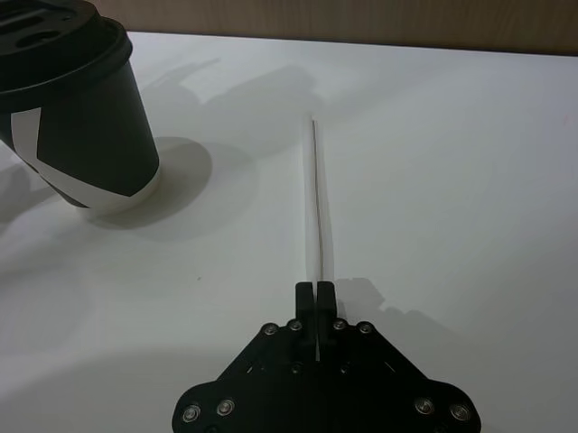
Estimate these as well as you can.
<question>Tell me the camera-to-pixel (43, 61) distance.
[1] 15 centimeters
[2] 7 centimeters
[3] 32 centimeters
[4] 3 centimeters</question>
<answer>[1] 15 centimeters</answer>
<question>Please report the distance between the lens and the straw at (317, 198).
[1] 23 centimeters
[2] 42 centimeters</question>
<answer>[1] 23 centimeters</answer>
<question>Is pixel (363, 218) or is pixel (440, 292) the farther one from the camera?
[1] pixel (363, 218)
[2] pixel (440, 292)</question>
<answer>[1] pixel (363, 218)</answer>
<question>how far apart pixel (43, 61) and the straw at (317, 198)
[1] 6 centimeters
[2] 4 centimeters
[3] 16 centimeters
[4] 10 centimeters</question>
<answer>[3] 16 centimeters</answer>
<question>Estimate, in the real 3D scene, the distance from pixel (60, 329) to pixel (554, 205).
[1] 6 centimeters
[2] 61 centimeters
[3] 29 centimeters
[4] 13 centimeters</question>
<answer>[3] 29 centimeters</answer>
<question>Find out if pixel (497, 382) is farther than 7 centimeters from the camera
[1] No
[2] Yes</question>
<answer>[2] Yes</answer>
